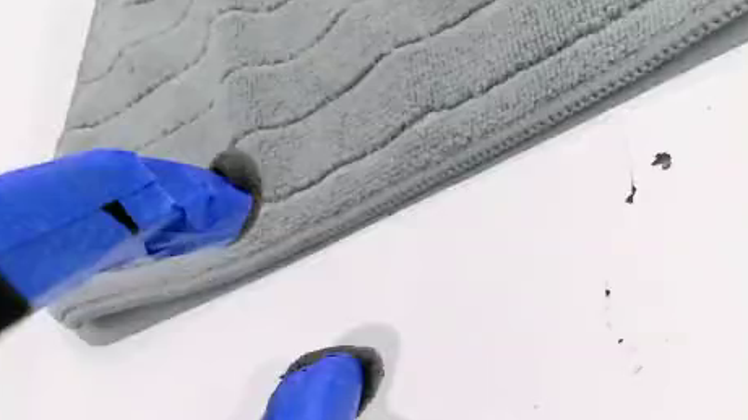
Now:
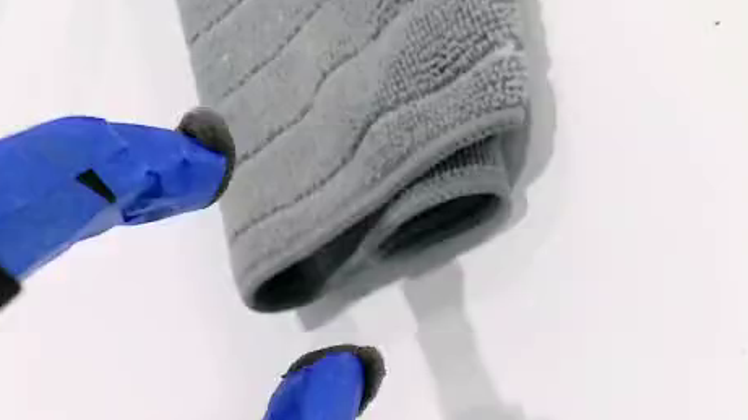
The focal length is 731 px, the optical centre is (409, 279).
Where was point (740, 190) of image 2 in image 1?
[353, 299]
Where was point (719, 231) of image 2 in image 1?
[333, 328]
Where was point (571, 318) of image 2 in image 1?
[221, 385]
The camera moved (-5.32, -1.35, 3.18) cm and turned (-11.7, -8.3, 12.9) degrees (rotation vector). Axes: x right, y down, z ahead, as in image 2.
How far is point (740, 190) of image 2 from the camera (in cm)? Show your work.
In image 1: (353, 299)
Lens distortion: small
Without the rotation = (353, 299) rotated by (11.7, 8.3, -12.9) degrees = (447, 150)
Shift in x = 447 - 740 = -293 px
Pixels from centre = 447 - 409 = 38 px
Depth = (focal length * move right - pixels from centre * move ahead) / shift = (731 * (-5.32) - 38 * 3.18) / (-293) = (-3888.92 - 120.84) / (-293) = -4009.76 / (-293) = 13.7 cm
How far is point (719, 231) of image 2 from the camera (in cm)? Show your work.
In image 1: (333, 328)
Lens distortion: small
Without the rotation = (333, 328) rotated by (11.7, 8.3, -12.9) degrees = (435, 183)
Shift in x = 435 - 719 = -284 px
Pixels from centre = 435 - 409 = 26 px
Depth = (focal length * move right - pixels from centre * move ahead) / shift = (731 * (-5.32) - 26 * 3.18) / (-284) = (-3888.92 - 82.68) / (-284) = -3971.6 / (-284) = 14.0 cm
